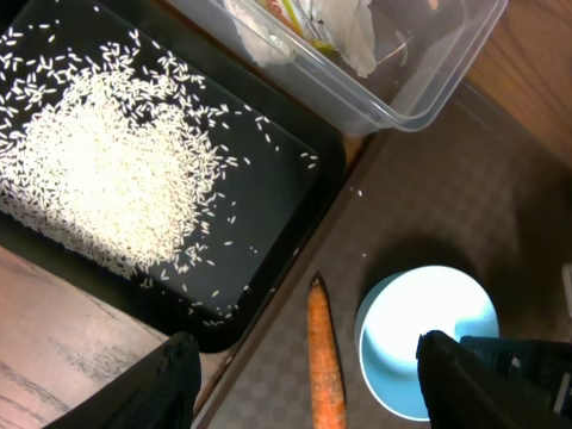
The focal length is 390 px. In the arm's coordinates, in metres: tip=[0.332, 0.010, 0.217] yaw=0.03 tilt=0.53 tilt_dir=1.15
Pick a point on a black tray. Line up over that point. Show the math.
Black tray: at (283, 192)
Where the gripper would land: (236, 260)
Offset right in the image ≈ 0.038 m
Offset up in the image ≈ 0.056 m
Image right, in the arm's axes = (cos(yaw), sin(yaw)) = (cos(0.03), sin(0.03)) = (1.000, 0.030)
Image up, in the arm's axes = (-sin(yaw), cos(yaw)) = (-0.030, 1.000)
Move = offset right * image right + offset up * image up = 0.038 * (1.000, 0.030) + 0.056 * (-0.030, 1.000) = (0.036, 0.057) m
New position = tip + move = (0.332, 0.010) + (0.036, 0.057) = (0.368, 0.067) m
Distance to move = sqrt(0.036^2 + 0.057^2) = 0.067 m
Lined up before the move (within 0.02 m)? 0.067 >= 0.02, so no
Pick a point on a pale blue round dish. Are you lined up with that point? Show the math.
Pale blue round dish: at (428, 298)
Where the gripper would land: (236, 260)
Offset right in the image ≈ 0.163 m
Offset up in the image ≈ -0.034 m
Image right, in the arm's axes = (cos(yaw), sin(yaw)) = (cos(0.03), sin(0.03)) = (1.000, 0.030)
Image up, in the arm's axes = (-sin(yaw), cos(yaw)) = (-0.030, 1.000)
Move = offset right * image right + offset up * image up = 0.163 * (1.000, 0.030) + (-0.034) * (-0.030, 1.000) = (0.164, -0.029) m
New position = tip + move = (0.332, 0.010) + (0.164, -0.029) = (0.496, -0.019) m
Distance to move = sqrt(0.164^2 + (-0.029)^2) = 0.167 m
Lined up (within 0.02 m)? 0.167 >= 0.02, so no
